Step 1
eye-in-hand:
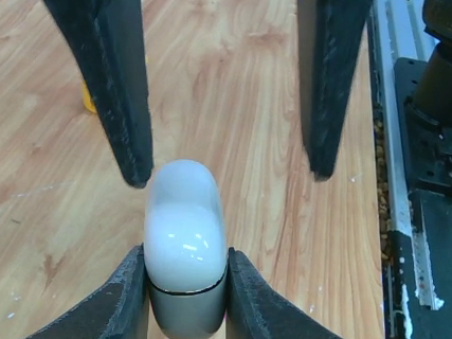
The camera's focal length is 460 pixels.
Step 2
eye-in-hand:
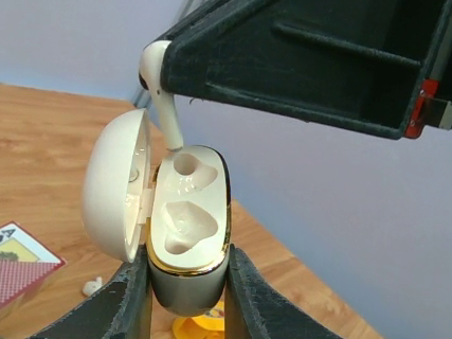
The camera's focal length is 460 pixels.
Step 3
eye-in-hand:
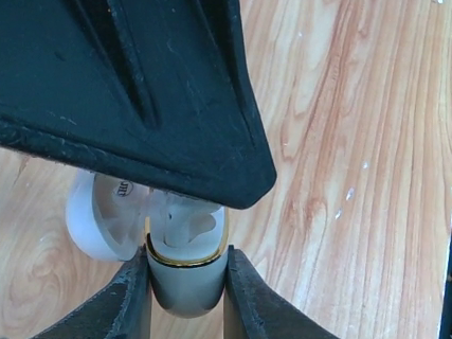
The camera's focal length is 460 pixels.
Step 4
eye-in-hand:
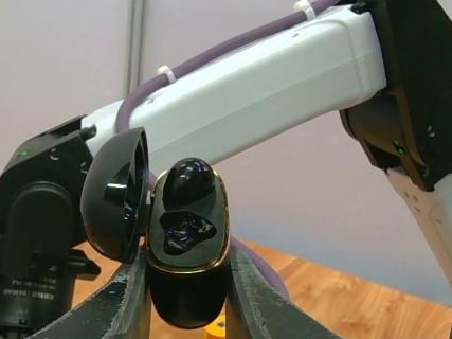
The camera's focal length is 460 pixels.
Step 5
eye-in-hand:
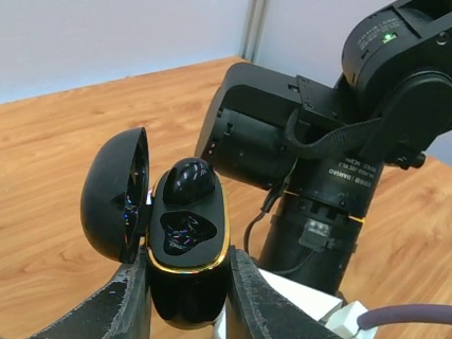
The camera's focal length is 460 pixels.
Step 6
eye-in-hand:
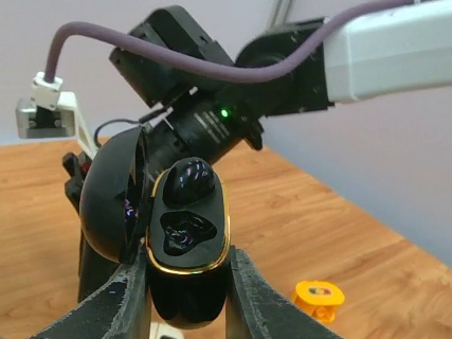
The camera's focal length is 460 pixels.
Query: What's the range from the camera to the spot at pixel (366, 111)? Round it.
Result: 0.87 metres
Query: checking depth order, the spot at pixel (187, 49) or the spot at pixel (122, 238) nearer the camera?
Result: The spot at pixel (122, 238)
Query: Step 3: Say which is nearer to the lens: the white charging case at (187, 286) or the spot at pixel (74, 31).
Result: The spot at pixel (74, 31)
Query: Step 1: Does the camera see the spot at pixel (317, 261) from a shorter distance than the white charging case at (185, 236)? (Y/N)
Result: N
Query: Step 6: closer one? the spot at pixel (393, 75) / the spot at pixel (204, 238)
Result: The spot at pixel (204, 238)
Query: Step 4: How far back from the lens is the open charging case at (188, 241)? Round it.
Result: 0.12 metres
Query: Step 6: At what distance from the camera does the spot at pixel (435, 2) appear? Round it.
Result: 0.31 metres
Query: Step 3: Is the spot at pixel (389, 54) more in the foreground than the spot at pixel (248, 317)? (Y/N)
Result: N
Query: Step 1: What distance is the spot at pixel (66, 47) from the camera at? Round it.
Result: 0.46 metres
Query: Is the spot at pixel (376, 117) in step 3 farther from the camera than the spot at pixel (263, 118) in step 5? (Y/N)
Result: N
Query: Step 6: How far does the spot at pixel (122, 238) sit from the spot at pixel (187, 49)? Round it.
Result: 0.26 metres
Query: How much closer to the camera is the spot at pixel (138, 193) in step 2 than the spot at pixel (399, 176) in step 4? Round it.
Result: 0.22 metres
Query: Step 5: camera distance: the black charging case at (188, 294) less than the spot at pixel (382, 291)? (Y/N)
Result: Y
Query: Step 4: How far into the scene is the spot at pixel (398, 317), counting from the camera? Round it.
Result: 0.09 metres
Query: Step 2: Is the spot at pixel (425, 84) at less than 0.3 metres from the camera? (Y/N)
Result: Y
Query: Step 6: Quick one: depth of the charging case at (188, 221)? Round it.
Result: 0.13 metres
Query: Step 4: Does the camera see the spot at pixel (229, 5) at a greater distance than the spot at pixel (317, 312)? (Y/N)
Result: Y
